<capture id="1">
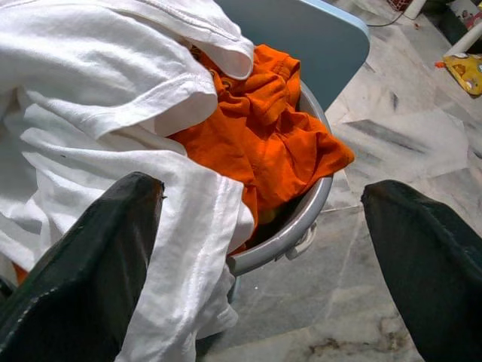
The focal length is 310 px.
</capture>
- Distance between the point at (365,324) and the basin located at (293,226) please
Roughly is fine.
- 69 cm
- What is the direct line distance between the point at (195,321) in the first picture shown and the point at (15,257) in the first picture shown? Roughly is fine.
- 11 cm
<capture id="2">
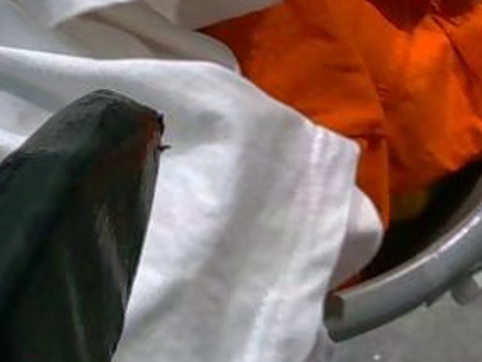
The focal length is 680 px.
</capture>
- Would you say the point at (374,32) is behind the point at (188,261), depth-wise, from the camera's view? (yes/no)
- yes
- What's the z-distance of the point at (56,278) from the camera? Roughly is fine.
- 7 cm
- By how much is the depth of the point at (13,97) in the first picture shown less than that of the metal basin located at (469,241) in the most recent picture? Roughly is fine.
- 8 cm
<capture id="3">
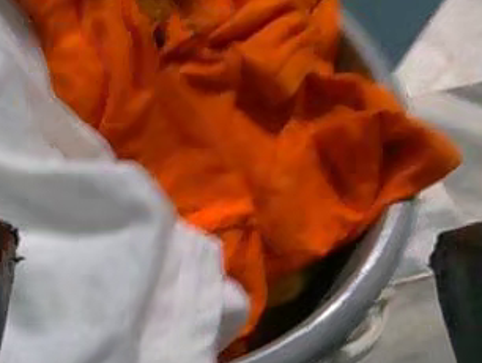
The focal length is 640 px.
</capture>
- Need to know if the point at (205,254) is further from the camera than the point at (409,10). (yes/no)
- no
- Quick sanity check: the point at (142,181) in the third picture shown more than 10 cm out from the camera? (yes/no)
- yes
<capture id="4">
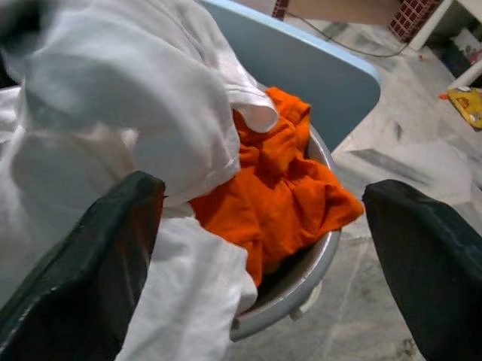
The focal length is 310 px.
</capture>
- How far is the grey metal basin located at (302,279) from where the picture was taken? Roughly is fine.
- 26 cm
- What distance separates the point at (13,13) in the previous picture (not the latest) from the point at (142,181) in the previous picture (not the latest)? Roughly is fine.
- 10 cm
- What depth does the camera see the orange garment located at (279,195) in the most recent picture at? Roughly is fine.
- 31 cm
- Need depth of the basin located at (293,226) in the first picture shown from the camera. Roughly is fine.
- 27 cm
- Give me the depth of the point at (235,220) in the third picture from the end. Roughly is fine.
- 19 cm
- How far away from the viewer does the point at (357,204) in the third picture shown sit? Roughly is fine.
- 33 cm
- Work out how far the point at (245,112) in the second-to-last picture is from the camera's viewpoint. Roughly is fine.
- 33 cm
